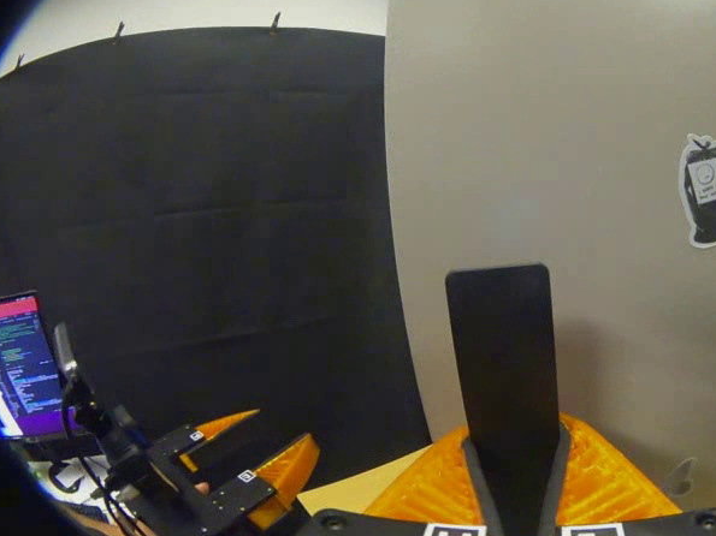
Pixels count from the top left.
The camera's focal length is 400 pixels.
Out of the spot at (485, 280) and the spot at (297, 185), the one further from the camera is the spot at (297, 185).
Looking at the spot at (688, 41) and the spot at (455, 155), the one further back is the spot at (455, 155).
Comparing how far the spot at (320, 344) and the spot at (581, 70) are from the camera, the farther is the spot at (320, 344).
